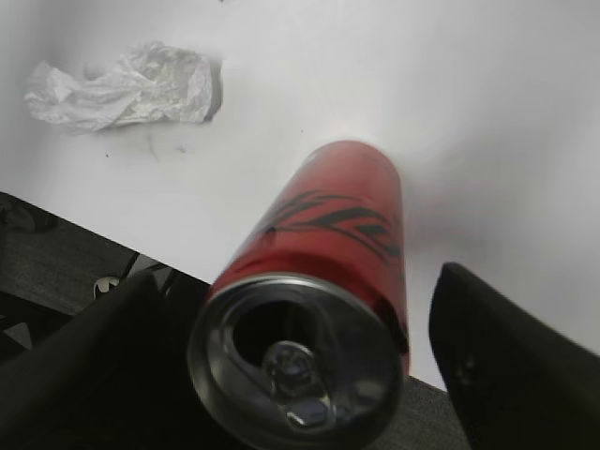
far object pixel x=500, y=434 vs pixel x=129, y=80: pixel x=129, y=80
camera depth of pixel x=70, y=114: 0.227 metres
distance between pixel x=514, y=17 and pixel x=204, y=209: 0.174 metres
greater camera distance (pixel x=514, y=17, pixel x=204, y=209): pixel x=204, y=209
